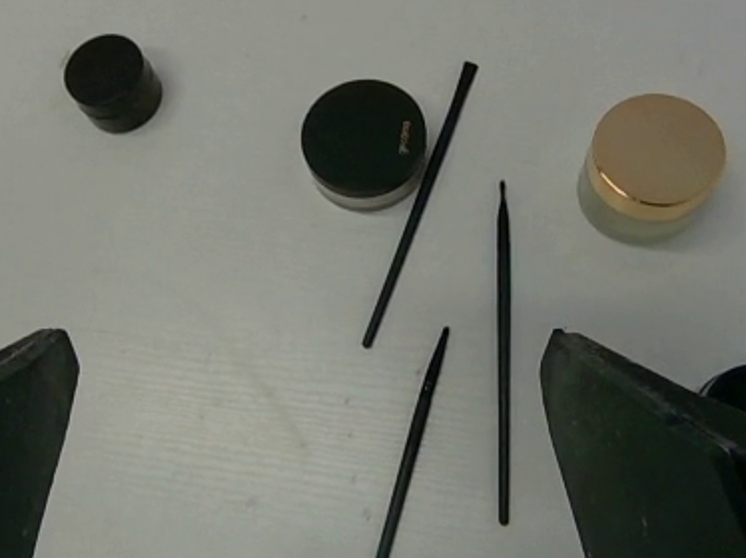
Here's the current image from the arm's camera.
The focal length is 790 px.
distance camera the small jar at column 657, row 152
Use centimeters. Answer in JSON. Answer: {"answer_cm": 33.7}
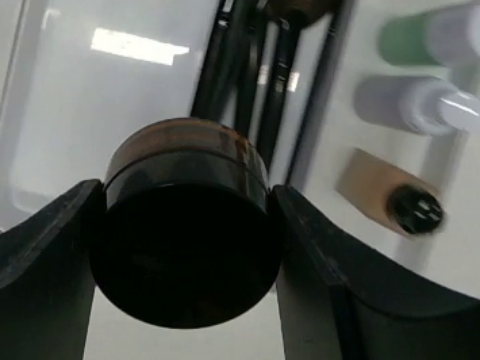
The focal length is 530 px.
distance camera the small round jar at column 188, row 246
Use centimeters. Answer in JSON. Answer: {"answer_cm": 12.0}
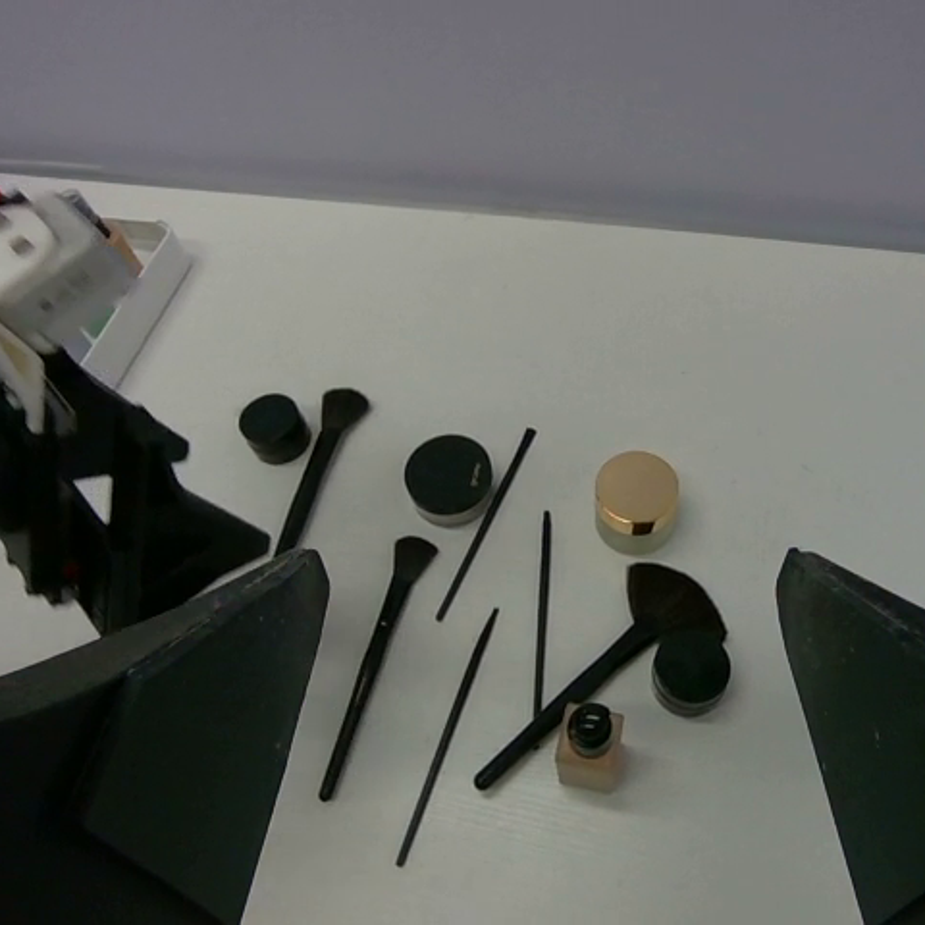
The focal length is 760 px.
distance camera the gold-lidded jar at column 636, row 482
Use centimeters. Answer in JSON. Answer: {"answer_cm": 49.7}
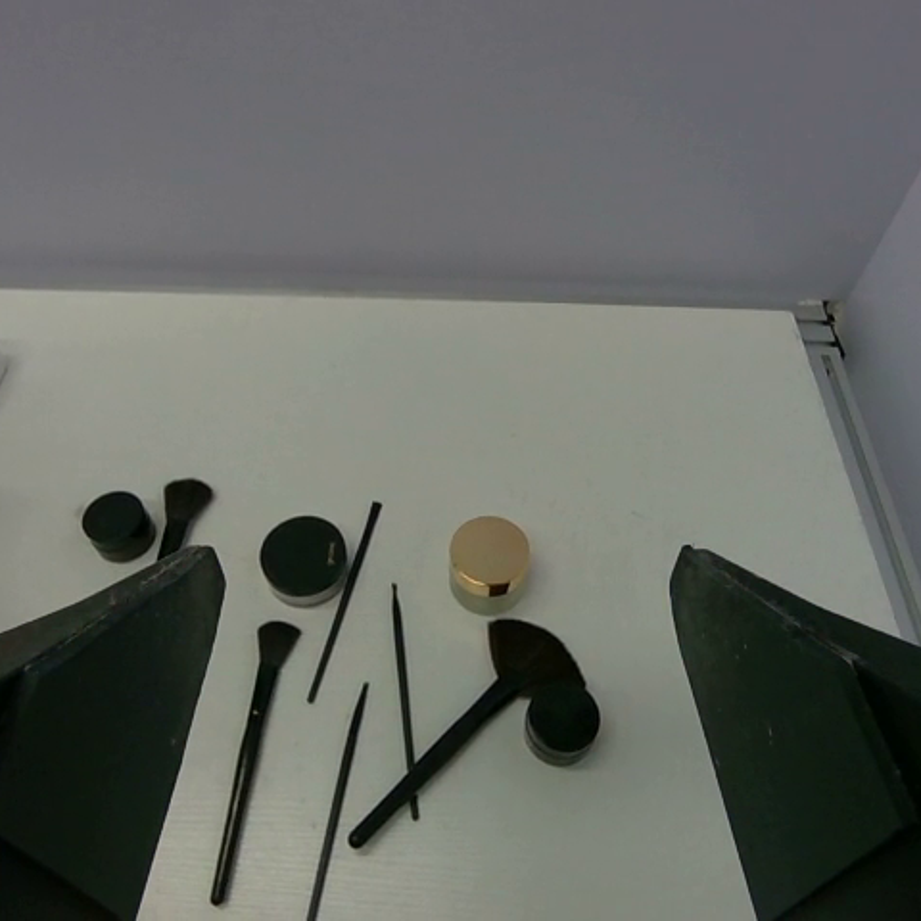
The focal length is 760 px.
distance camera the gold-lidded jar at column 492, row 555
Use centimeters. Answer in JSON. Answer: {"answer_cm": 51.7}
